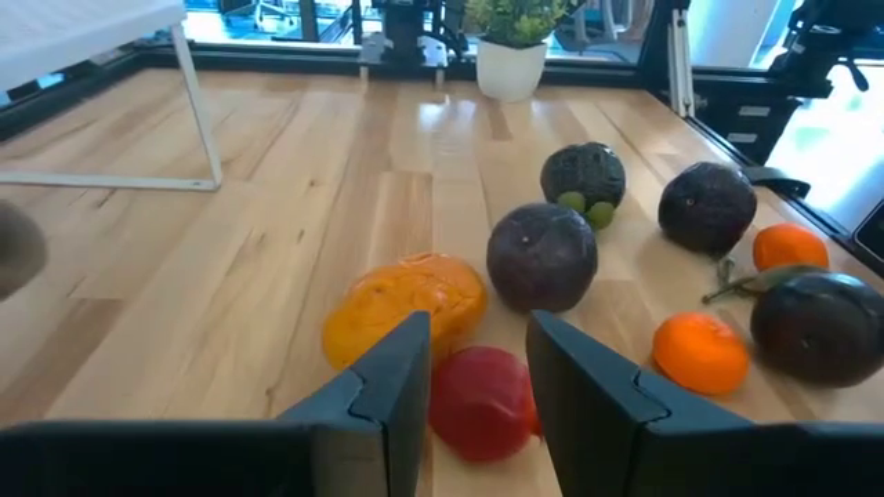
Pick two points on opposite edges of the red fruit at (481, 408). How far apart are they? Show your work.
True size ≈ 4.7 cm
Edges: (471, 345), (490, 461)
Size in pixels = sqrt((490 - 471)^2 + (461 - 345)^2) = 118 px
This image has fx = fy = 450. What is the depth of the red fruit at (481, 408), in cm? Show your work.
Depth = focal length * true size / size in pixels = 450 * 4.7 / 118 = 17.9 cm
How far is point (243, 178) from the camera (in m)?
0.387
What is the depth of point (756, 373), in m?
0.244
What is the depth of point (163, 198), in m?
0.356
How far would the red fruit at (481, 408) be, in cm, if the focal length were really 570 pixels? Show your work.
Depth = focal length * true size / size in pixels = 570 * 4.7 / 118 = 22.7 cm
